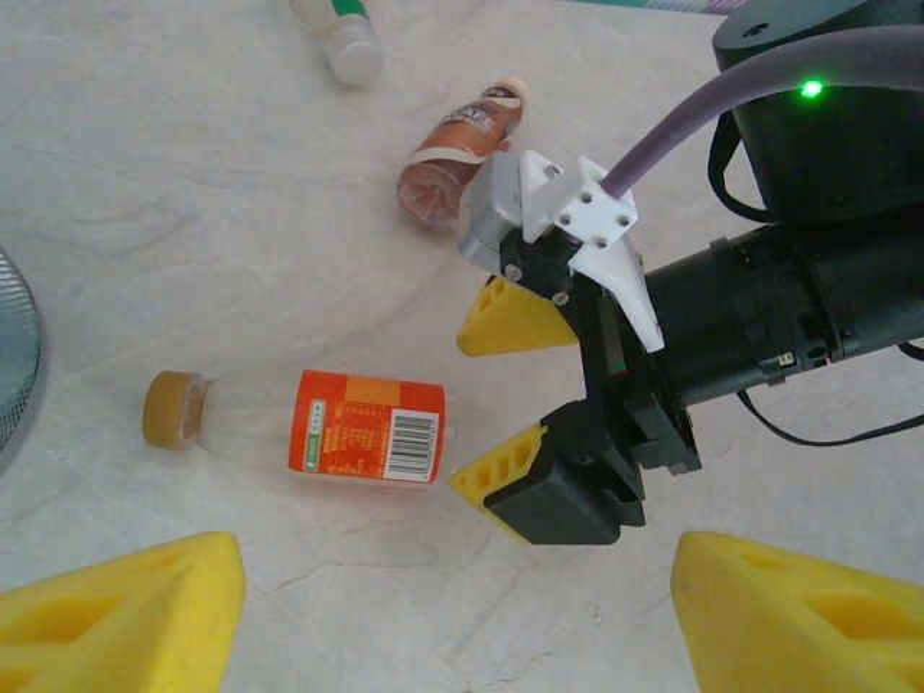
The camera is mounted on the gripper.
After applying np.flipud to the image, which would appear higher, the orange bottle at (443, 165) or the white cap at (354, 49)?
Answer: the orange bottle
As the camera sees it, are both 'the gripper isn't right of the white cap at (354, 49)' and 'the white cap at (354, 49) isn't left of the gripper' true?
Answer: no
